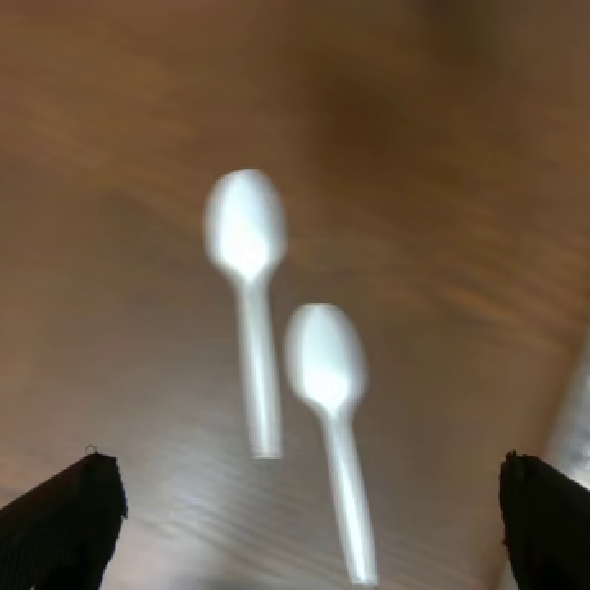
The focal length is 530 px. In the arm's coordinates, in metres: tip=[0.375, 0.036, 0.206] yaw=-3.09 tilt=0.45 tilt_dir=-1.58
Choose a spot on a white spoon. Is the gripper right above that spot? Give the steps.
White spoon: pixel (325, 354)
Where the gripper would land: (292, 351)
Error right in the image ≈ 0.019 m
Error up in the image ≈ -0.002 m
Image right, in the arm's axes = (cos(yaw), sin(yaw)) = (cos(-3.09), sin(-3.09)) = (-0.999, -0.052)
Image up, in the arm's axes = (-sin(yaw), cos(yaw)) = (0.052, -0.999)
Move = error right × image right + error up × image up = 0.019 × (-0.999, -0.052) + (-0.002) × (0.052, -0.999) = (-0.019, 0.001) m
New position = tip + move = (0.375, 0.036) + (-0.019, 0.001) = (0.356, 0.037) m
Distance to move = √((-0.019)² + 0.001²) = 0.019 m
Lined up (within 0.02 m)? 0.019 < 0.02, so yes
